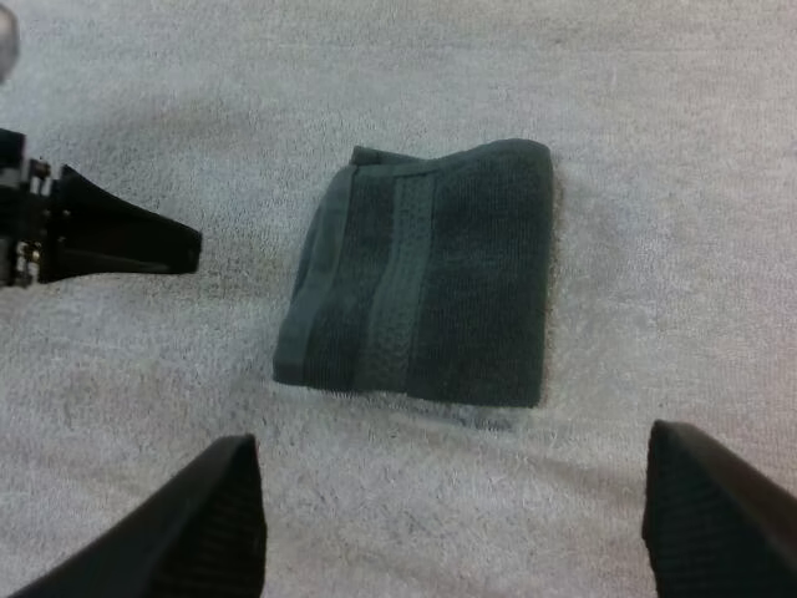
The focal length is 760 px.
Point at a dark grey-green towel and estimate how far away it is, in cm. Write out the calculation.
Location: (419, 299)
Edge pixels: (301, 259), (545, 275)
Size in pixels = √((545 − 301)² + (275 − 259)²) = 245 px
Physical size ≈ 14.9 cm
Depth = focal length × physical size / size in pixels = 760 × 14.9 / 245 = 46.2 cm
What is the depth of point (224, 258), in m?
0.480
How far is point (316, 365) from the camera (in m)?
0.435
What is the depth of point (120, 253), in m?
0.369
